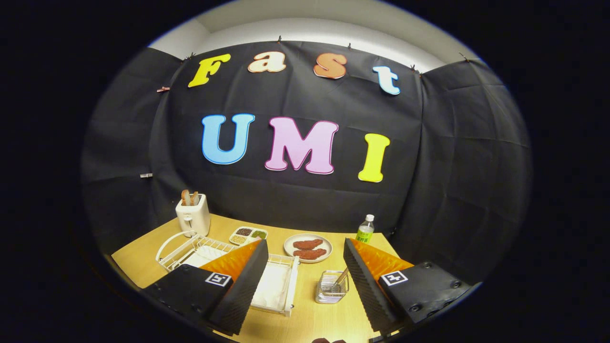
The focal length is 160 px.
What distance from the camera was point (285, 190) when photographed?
789mm

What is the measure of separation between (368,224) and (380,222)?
44.2 cm

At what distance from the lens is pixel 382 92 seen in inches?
29.15

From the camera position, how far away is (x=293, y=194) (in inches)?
31.28

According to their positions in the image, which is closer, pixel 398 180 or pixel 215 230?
pixel 215 230

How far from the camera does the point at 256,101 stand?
2.306ft

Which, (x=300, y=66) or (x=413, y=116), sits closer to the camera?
(x=300, y=66)

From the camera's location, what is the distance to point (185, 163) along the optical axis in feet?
2.375

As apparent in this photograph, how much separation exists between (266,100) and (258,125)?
0.553 ft

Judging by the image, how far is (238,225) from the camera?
2.315ft

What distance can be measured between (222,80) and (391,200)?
4.433ft

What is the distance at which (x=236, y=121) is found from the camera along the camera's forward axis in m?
0.707

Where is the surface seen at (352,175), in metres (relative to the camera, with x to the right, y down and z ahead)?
(0.232, -0.014, 0.803)

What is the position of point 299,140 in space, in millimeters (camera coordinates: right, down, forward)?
(-45, -211, 753)

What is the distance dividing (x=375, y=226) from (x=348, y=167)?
0.474m

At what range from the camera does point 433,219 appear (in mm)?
657
